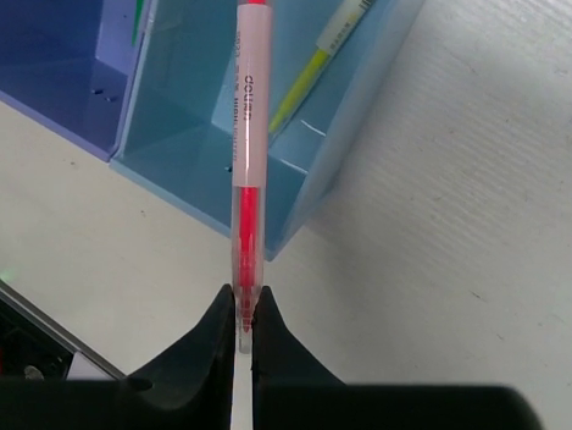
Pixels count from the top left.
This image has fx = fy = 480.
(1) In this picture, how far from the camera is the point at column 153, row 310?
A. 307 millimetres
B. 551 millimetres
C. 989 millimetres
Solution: A
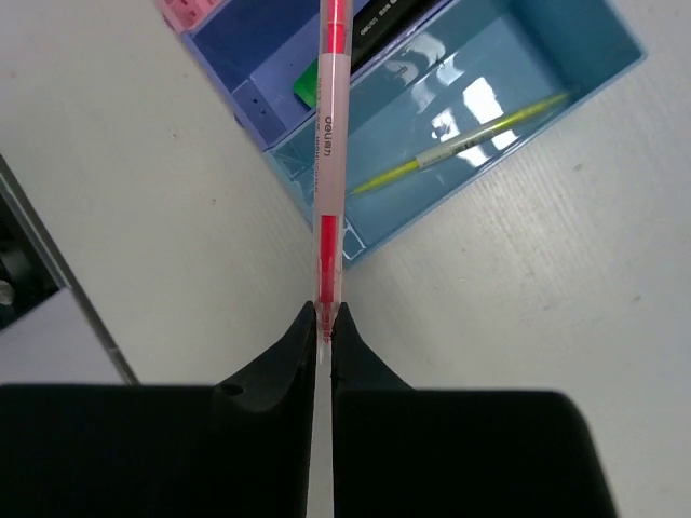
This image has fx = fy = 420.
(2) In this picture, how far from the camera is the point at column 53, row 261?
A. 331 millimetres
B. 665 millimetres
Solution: A
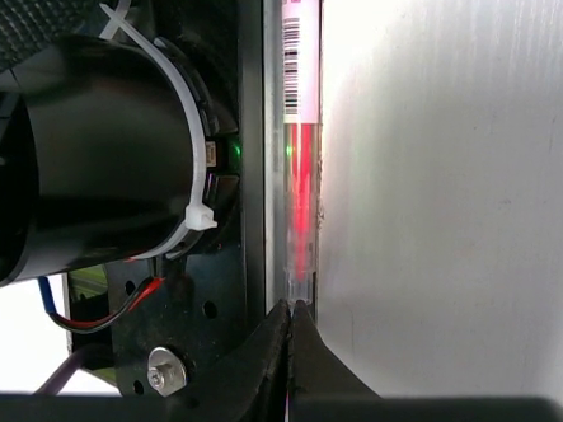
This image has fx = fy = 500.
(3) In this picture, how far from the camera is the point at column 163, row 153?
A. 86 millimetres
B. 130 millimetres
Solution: B
